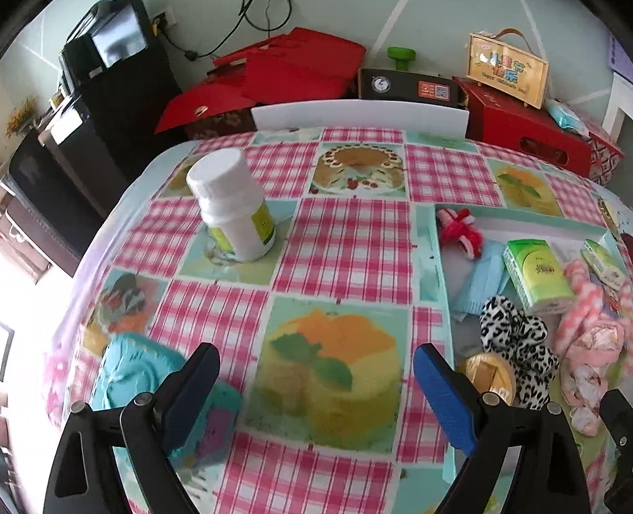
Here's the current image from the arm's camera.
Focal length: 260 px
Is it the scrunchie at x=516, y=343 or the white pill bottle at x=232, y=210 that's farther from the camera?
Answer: the white pill bottle
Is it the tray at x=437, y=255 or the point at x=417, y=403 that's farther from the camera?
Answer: the tray at x=437, y=255
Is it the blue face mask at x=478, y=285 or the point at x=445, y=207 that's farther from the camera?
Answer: the point at x=445, y=207
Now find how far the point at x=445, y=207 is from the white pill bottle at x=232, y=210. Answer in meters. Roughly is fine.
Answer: 0.19 meters
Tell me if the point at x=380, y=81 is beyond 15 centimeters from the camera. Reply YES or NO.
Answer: YES
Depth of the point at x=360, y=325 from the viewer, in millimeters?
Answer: 191 millimeters
